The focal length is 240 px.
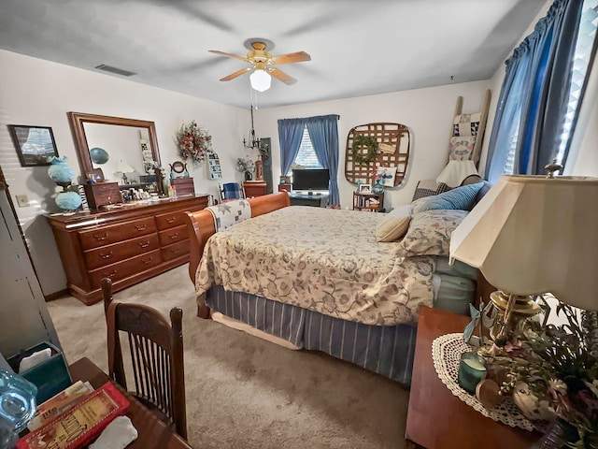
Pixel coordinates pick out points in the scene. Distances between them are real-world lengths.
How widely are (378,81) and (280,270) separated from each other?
3.07 metres

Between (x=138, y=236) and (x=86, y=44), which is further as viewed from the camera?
(x=138, y=236)

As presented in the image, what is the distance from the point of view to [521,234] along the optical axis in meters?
0.56

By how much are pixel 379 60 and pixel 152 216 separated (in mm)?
3105

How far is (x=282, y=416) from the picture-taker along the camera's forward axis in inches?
53.1

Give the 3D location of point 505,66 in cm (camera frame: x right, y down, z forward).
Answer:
(217, -165, 254)

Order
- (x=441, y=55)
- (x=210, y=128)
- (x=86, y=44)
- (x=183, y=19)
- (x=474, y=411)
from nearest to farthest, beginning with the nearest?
(x=474, y=411)
(x=183, y=19)
(x=86, y=44)
(x=441, y=55)
(x=210, y=128)

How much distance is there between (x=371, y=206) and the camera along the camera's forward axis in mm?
4184

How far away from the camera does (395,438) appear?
48.3 inches

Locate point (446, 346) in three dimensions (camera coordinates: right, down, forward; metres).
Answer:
(0.56, 0.46, 0.92)

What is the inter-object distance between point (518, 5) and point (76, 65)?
156 inches

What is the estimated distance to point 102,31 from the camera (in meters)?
1.91

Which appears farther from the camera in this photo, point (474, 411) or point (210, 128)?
point (210, 128)

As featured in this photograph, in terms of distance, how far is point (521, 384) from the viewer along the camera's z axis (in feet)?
2.09

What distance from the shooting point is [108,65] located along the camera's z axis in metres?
2.54

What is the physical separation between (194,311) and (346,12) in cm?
275

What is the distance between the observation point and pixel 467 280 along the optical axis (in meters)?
1.32

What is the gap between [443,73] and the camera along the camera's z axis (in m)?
3.05

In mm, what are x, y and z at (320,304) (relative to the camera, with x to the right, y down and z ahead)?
(144, 523, 1585)

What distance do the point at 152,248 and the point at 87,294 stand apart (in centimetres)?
75

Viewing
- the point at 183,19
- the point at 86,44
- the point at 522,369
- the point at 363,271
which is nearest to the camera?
the point at 522,369

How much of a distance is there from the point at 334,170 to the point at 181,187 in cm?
264

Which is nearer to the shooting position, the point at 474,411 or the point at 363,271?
the point at 474,411
